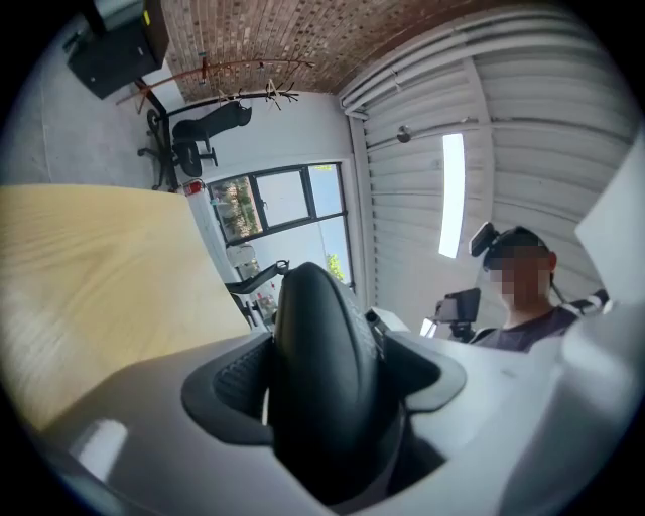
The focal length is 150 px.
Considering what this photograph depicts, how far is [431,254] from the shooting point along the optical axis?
75.13 inches

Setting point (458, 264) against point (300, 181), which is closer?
point (458, 264)

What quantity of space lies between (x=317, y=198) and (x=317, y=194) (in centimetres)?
7.0

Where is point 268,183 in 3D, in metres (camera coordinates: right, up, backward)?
(-0.888, 1.144, -2.119)

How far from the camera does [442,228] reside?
1.339 m

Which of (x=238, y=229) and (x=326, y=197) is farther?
(x=326, y=197)

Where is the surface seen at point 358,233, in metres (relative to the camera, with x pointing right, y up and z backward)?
(0.603, 0.466, -2.802)

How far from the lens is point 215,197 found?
182.0 cm

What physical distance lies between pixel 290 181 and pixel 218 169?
3.575ft

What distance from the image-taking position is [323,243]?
286.1 centimetres

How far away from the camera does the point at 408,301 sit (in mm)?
2580

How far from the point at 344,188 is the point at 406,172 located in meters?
1.174

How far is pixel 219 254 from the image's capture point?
72.41 inches

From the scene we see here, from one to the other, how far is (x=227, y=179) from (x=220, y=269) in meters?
1.296

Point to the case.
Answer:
[323, 383]

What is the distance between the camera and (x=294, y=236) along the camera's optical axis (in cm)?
255.9

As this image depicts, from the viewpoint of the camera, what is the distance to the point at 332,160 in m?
2.228

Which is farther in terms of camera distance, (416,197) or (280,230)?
(280,230)
